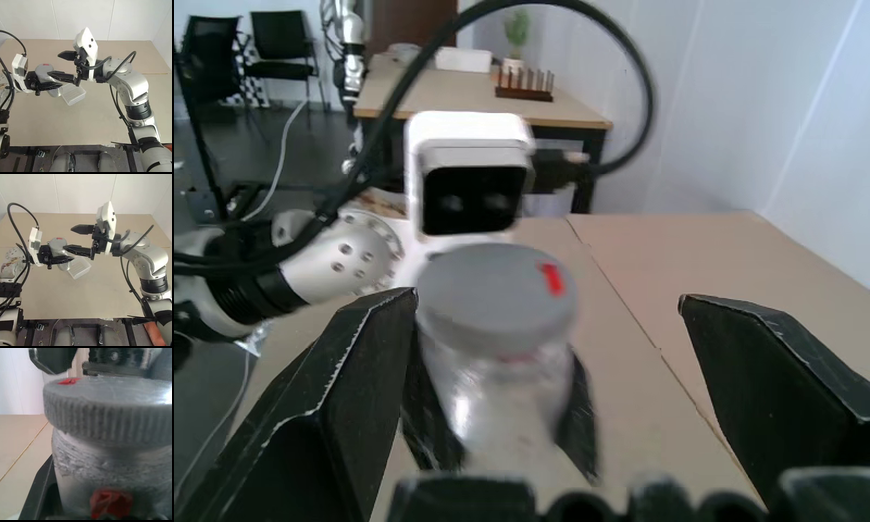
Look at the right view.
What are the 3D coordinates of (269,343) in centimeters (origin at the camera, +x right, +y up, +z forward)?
(-23.6, -7.8, 40.7)

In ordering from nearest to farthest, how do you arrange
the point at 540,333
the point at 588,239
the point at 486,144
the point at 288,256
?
the point at 540,333, the point at 486,144, the point at 288,256, the point at 588,239

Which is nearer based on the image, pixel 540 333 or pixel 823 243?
pixel 540 333

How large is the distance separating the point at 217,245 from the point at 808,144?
84.3cm

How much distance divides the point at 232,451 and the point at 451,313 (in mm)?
56

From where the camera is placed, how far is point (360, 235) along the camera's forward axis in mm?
246

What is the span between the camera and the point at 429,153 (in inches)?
5.96

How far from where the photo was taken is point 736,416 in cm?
8.0

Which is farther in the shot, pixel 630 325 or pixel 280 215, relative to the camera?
pixel 630 325

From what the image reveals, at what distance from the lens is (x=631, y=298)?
54.2cm

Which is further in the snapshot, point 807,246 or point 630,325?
point 807,246

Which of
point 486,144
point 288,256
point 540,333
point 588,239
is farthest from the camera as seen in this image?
point 588,239

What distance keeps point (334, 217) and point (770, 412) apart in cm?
18.4

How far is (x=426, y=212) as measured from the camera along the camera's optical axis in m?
0.163

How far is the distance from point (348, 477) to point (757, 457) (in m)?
0.067

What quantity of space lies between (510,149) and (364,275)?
13.8 cm

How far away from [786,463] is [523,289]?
0.070 meters

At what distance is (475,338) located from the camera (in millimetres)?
99

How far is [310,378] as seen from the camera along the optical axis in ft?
0.201

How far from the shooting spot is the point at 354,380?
0.215 feet

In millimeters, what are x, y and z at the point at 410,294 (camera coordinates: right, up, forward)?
(-23, -7, 94)

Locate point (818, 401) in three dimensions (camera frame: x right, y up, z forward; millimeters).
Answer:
(43, -20, 61)

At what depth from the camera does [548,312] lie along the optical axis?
10.5cm
